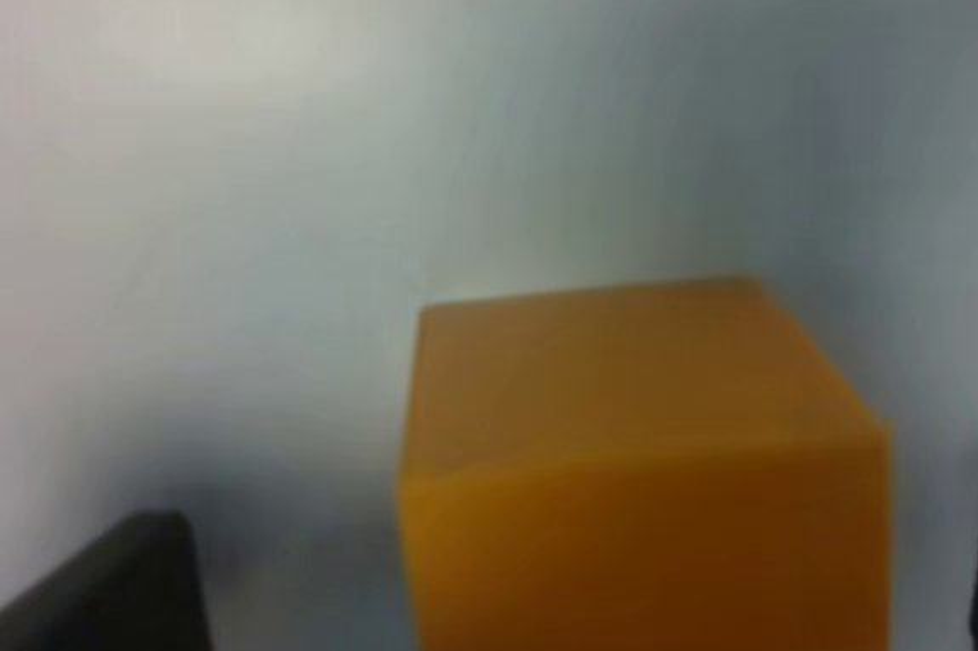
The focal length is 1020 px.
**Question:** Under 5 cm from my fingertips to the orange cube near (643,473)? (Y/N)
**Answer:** Y.

